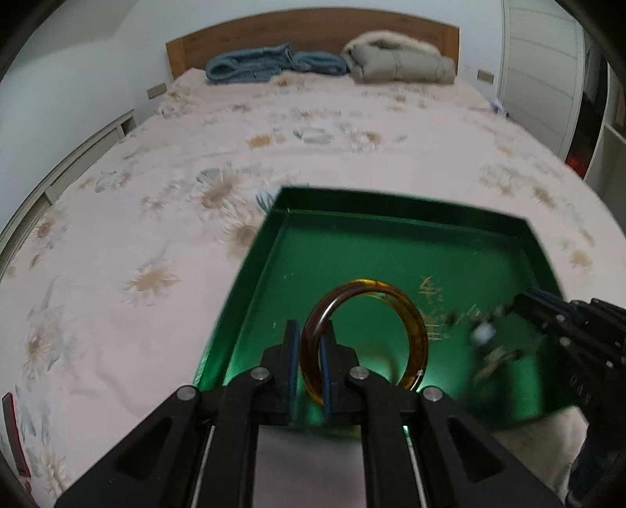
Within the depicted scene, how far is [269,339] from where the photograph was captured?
17.3 centimetres

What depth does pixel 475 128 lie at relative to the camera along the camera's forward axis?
1.564 feet

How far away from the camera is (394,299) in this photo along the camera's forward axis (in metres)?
0.125

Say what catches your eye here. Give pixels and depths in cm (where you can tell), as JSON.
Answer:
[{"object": "amber bangle", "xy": [415, 328]}, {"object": "blurred bead bracelet", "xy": [483, 336]}, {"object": "flowered pink cover", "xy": [157, 219], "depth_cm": 29.1}, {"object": "beige jacket", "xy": [399, 63]}, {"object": "green tray", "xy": [391, 231], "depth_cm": 23.7}]

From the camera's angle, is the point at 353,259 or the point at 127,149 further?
the point at 127,149

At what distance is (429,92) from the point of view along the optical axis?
2.468ft

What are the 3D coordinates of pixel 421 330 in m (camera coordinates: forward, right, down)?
(0.123, 0.063, 0.038)

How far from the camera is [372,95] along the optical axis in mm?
666

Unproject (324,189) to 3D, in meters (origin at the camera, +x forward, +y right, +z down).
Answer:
(0.240, 0.015, -0.076)

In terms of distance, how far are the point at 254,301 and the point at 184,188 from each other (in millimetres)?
263

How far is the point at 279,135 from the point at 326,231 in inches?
11.88

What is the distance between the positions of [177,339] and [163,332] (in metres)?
0.019

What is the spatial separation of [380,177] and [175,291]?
28.3 centimetres

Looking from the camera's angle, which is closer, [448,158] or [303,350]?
[303,350]

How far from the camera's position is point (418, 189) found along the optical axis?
0.921ft

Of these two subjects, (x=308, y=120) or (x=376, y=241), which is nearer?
(x=376, y=241)

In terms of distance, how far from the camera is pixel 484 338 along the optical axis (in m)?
0.145

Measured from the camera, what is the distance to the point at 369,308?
181 mm
